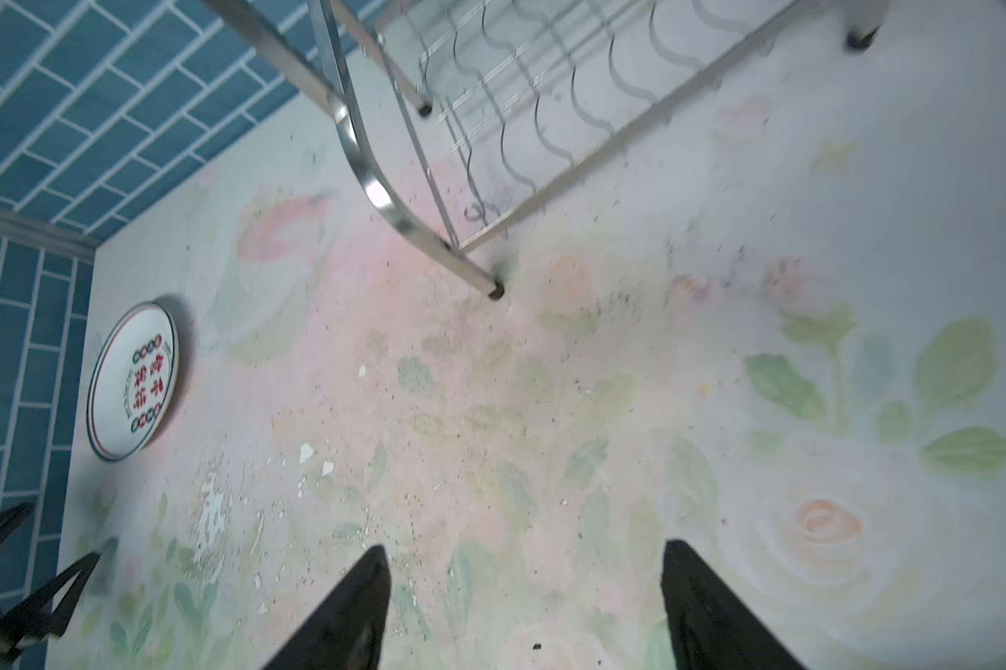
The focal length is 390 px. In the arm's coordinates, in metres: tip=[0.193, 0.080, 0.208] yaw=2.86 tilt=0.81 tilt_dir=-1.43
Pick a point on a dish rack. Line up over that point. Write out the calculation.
Dish rack: at (532, 69)
Going straight down, the gripper lands at: (633, 486)
Offset right in the picture ≈ -0.069 m
Offset up in the picture ≈ 0.359 m
Picture right, in the arm's axes = (cos(yaw), sin(yaw)) = (cos(2.86), sin(2.86)) = (-0.961, 0.278)
Picture up, in the arm's axes = (-sin(yaw), cos(yaw)) = (-0.278, -0.961)
Move = offset right × picture right + offset up × picture up = -0.069 × (-0.961, 0.278) + 0.359 × (-0.278, -0.961) = (-0.033, -0.364) m
New position = tip + move = (0.193, 0.080) + (-0.033, -0.364) = (0.160, -0.284) m
Length of the move = √((-0.033)² + (-0.364)²) = 0.365 m
Lined up before moving (within 0.02 m)? 0.365 ≥ 0.02, so no
